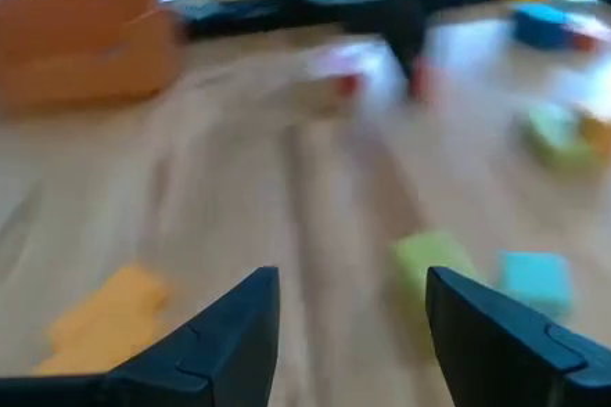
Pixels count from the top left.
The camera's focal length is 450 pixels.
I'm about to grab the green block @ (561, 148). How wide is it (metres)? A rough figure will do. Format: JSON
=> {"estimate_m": 0.03}
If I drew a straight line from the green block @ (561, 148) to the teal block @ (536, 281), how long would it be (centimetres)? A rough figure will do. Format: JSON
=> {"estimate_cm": 14}
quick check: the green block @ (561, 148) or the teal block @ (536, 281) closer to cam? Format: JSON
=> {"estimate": "teal block"}
